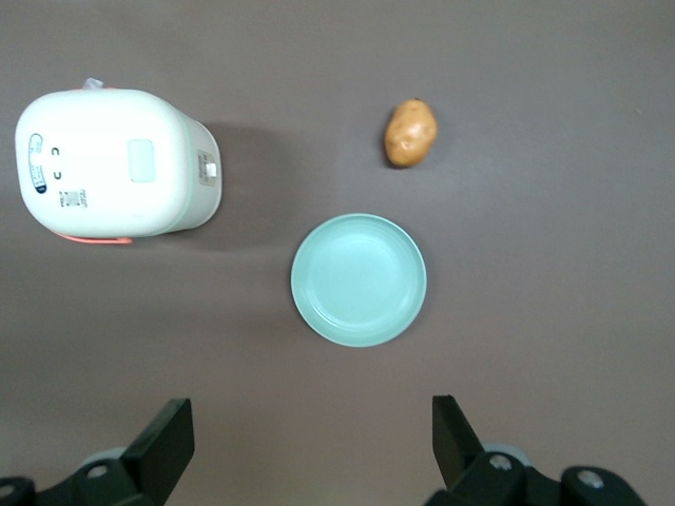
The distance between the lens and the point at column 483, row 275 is 61 cm.
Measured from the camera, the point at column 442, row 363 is 63 cm away.
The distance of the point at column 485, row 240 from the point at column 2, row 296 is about 76 cm.
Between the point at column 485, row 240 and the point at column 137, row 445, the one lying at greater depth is the point at column 485, row 240.
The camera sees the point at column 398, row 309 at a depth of 61 cm.
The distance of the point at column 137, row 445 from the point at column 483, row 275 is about 57 cm.
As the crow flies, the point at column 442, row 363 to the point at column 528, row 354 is 13 cm.
